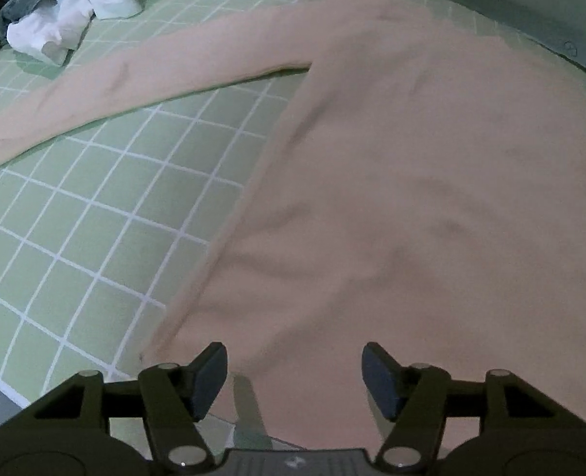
The distance from the camera to the counter at (67, 223) is 22.5 cm.
The distance from the camera to the peach long-sleeved shirt at (431, 213) is 24.3 cm.
The distance from the camera to point (382, 394) is 10.3 cm.
The distance from the camera to point (60, 332) is 18.9 cm.
The distance from the camera to point (248, 435) is 17.1 cm.
The distance from the camera to point (385, 370) is 10.5 cm.
Taking depth into account, the counter at (67, 223) and the peach long-sleeved shirt at (431, 213) are 26.0 cm apart.
The distance from the camera to point (36, 333) is 18.7 cm.
